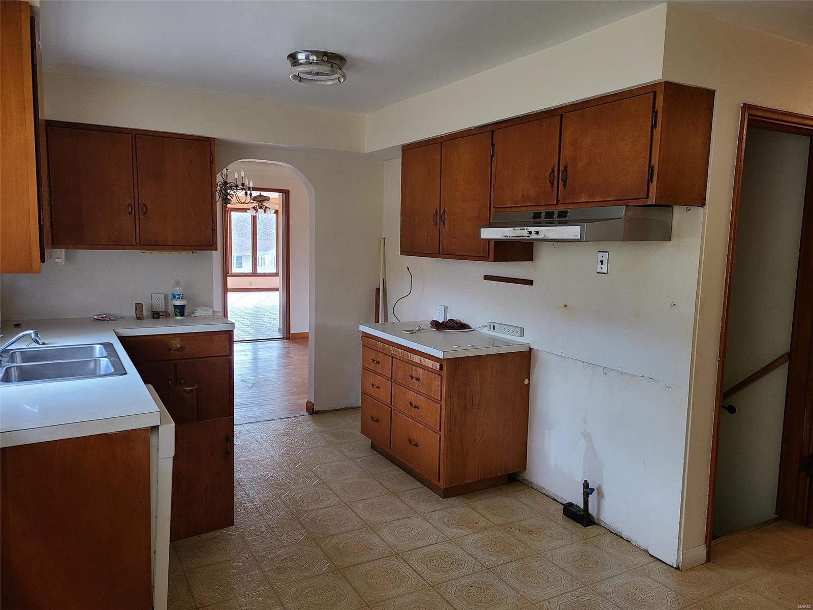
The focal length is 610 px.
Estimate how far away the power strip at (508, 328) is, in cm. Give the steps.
Opposite edges: (487, 326), (524, 333)
Actual span ≈ 23.8 cm
Span in the image = sqrt((524 - 487)^2 + (333 - 326)^2) = 38 px
Distance from the camera = focal length * actual span / span in the image = 610 * 23.8 / 38 = 382.1 cm
